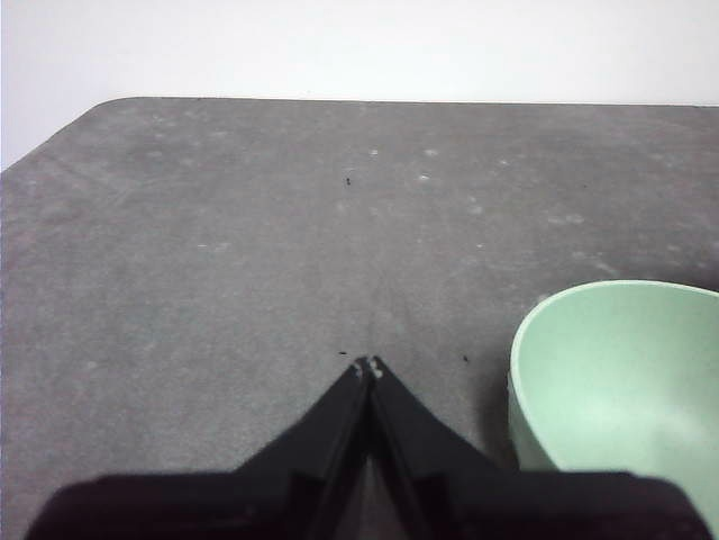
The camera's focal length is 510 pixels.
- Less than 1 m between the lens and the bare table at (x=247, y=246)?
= Yes.
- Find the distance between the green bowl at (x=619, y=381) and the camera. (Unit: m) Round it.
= 0.25
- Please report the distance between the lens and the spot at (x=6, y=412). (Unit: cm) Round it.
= 27
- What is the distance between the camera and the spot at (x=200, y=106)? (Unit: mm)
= 713
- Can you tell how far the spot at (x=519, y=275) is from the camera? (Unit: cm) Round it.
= 38
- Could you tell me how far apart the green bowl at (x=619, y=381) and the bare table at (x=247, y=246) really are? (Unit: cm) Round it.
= 28
